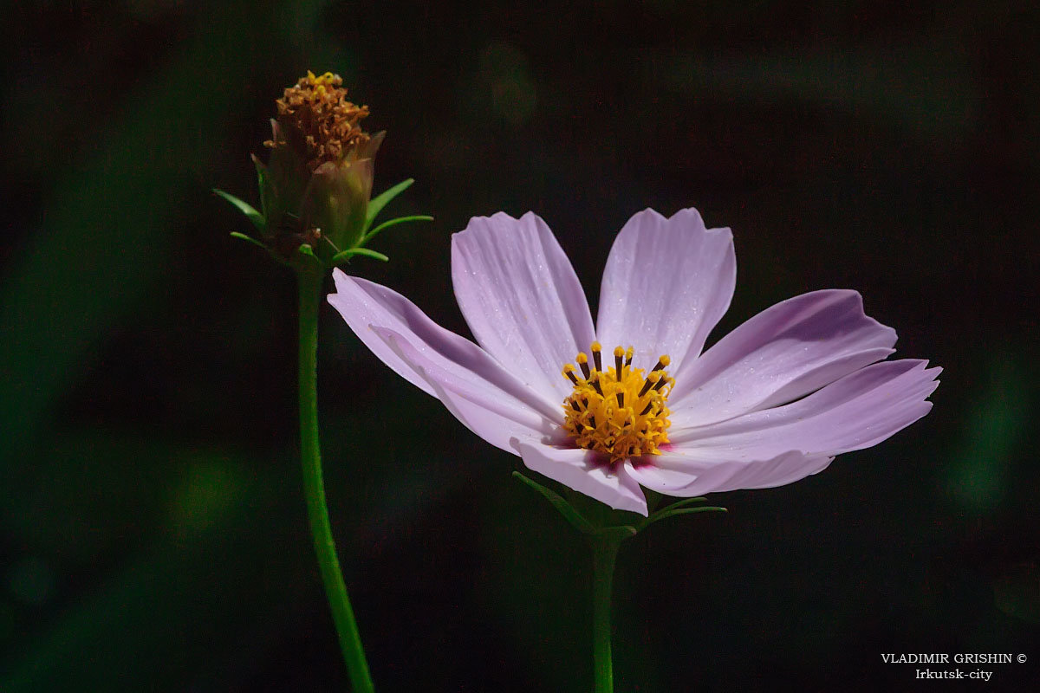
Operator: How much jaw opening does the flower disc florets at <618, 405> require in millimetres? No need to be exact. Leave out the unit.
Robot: 14
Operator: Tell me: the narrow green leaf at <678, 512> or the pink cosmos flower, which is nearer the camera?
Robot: narrow green leaf
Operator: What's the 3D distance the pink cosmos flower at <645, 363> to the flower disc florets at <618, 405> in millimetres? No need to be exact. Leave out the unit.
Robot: 13
